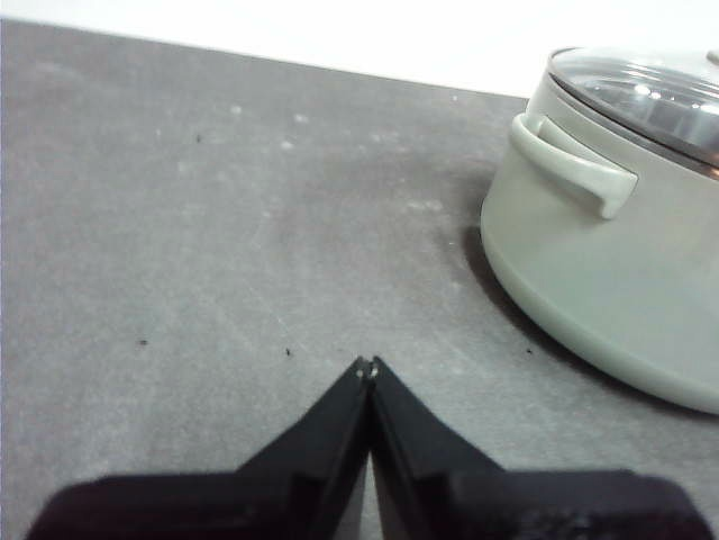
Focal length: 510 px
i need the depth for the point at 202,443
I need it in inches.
It's roughly 8.7 in from the lens.
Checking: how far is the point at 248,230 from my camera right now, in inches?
Maybe 14.0 in.
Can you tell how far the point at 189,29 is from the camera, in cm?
Approximately 65.8 cm.
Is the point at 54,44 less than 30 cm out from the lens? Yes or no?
No.
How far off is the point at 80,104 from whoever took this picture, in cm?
It's 45.5 cm away.
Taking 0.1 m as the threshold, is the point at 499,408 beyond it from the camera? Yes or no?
Yes.
